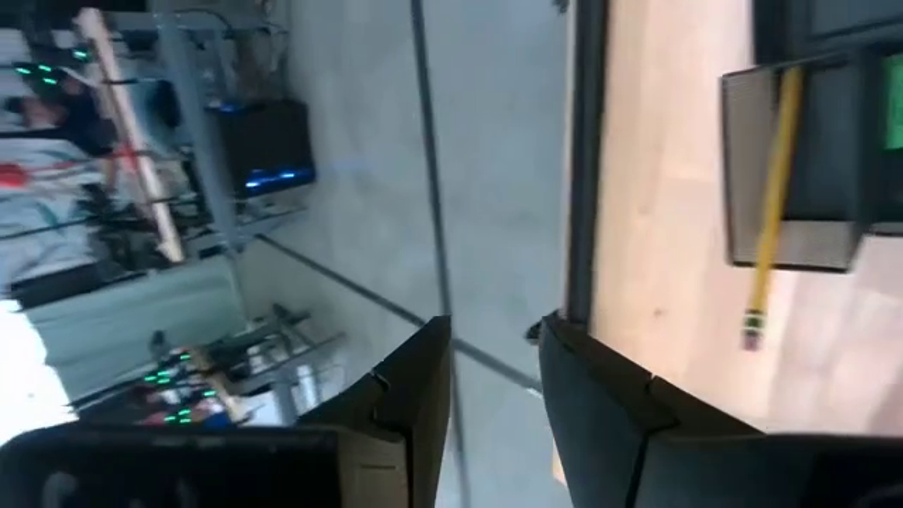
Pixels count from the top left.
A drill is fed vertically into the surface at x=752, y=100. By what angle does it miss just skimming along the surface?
56 deg

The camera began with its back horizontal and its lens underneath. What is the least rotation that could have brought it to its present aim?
51 deg

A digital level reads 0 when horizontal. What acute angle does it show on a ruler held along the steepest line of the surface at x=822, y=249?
55 deg

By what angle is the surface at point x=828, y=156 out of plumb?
79 deg

